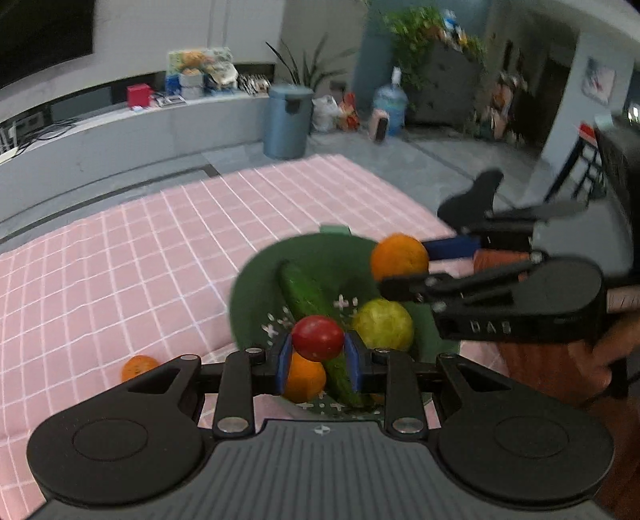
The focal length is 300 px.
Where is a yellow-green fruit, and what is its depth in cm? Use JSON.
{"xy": [383, 324], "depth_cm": 25.5}
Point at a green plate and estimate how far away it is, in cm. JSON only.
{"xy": [336, 257], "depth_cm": 31.4}
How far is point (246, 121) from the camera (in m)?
1.564
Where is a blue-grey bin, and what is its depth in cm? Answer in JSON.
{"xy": [290, 109], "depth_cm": 134.9}
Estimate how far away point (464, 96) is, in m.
2.574
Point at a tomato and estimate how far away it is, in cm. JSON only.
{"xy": [316, 336], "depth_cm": 14.5}
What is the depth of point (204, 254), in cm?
36.5
